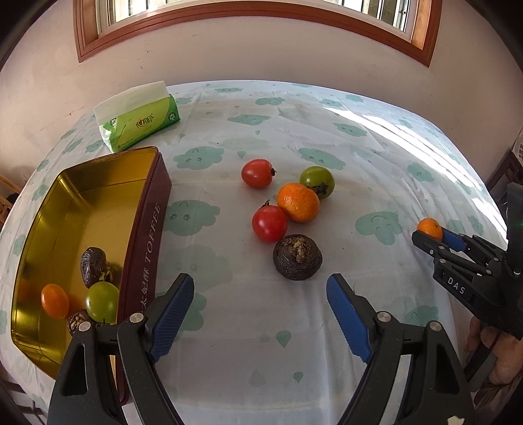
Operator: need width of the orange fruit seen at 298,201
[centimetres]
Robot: 3.9
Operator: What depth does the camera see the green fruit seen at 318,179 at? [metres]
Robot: 0.190
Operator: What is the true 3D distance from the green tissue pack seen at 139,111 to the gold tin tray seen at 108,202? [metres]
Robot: 0.156
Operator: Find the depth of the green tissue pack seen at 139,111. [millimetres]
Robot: 239
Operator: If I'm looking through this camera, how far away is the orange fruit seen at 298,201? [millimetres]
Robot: 169
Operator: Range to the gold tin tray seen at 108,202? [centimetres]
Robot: 19.8
